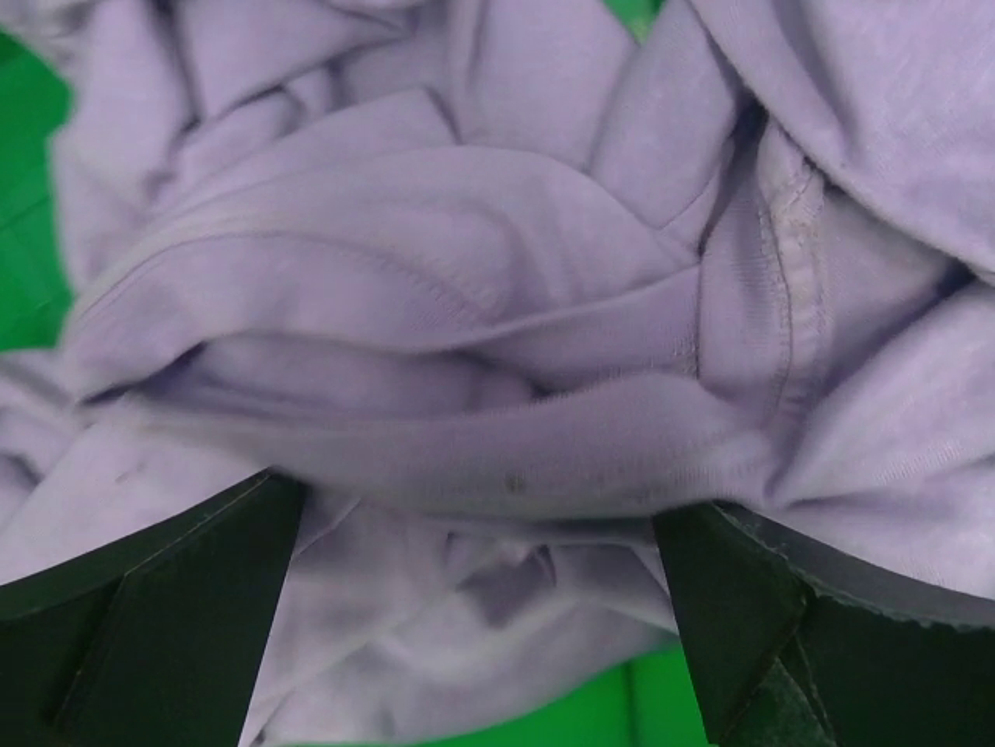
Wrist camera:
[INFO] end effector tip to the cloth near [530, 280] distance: 53 mm.
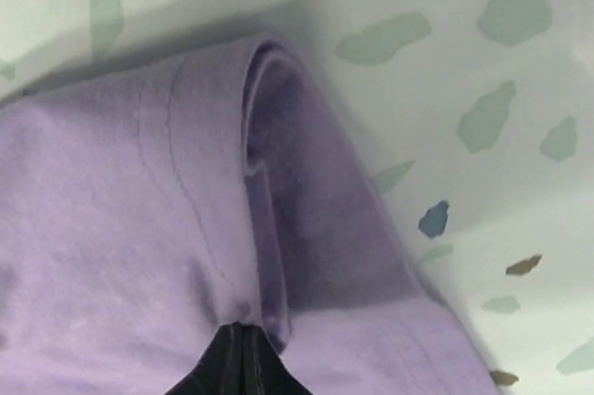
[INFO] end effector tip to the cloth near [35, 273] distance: 59 mm.
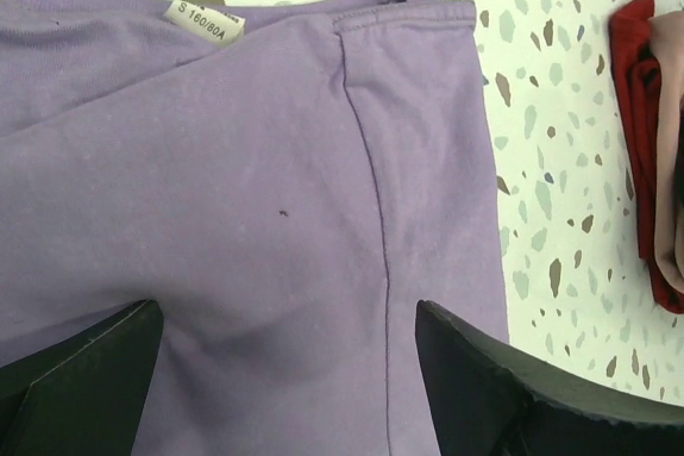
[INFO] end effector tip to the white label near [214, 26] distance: 103 mm.
